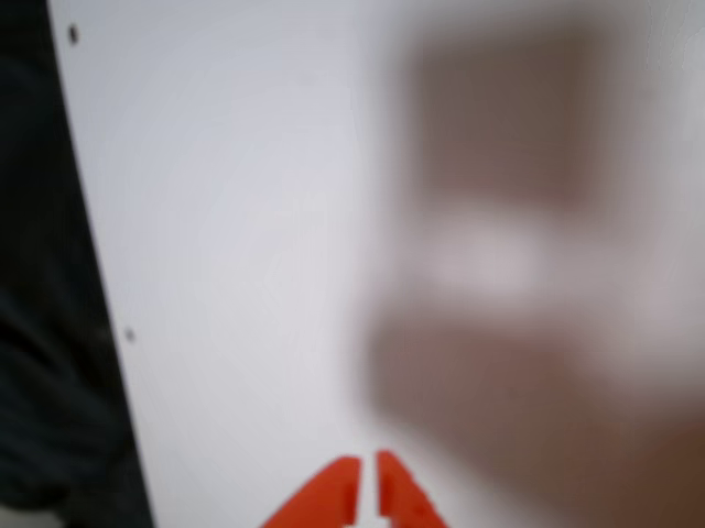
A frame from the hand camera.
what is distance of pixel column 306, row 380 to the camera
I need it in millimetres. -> 155 millimetres
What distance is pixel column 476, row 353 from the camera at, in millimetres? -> 111 millimetres
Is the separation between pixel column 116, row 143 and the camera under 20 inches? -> yes
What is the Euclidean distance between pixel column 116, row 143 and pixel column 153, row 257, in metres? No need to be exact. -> 0.06 metres
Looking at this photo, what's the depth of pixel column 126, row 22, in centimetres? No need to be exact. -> 15 centimetres
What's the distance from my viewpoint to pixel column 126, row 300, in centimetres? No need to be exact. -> 22 centimetres
